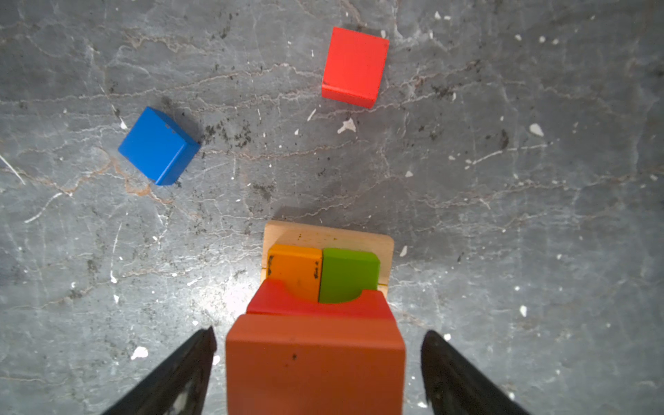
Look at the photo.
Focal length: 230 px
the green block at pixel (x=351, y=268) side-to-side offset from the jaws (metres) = 0.019 right
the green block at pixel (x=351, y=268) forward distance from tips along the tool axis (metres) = 0.031
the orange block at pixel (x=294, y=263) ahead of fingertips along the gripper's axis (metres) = 0.034
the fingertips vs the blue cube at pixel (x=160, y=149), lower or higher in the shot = lower
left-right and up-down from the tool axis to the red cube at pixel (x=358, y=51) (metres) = 0.023 right / 0.101 up
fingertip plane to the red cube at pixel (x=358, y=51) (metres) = 0.081
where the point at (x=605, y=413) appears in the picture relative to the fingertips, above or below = below
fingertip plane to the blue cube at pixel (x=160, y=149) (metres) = 0.069
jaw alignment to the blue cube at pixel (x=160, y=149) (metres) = 0.086 left / 0.056 up
